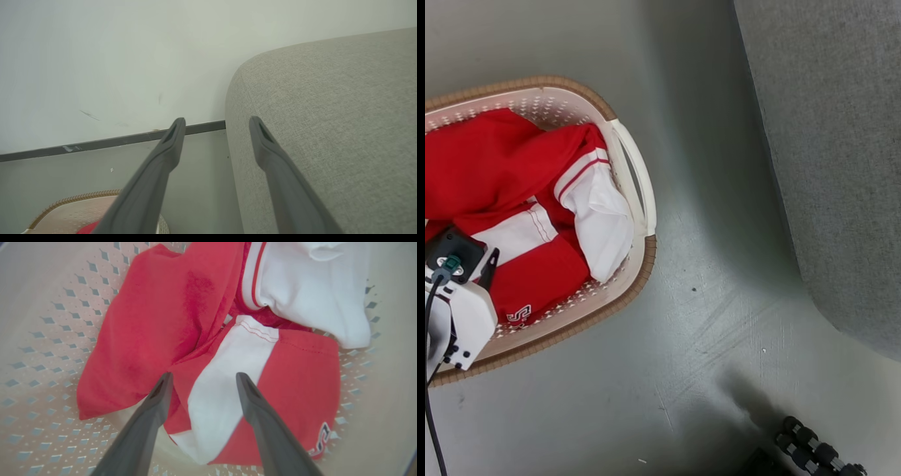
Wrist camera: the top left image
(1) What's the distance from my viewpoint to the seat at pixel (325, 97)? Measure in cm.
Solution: 16.7 cm
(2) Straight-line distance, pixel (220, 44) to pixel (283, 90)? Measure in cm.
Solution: 25.8 cm
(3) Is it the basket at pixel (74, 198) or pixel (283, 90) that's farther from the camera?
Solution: the basket at pixel (74, 198)
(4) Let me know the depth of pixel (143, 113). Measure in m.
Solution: 0.550 m
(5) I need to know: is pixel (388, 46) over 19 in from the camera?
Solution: no
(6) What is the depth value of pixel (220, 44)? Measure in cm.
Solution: 40.2 cm
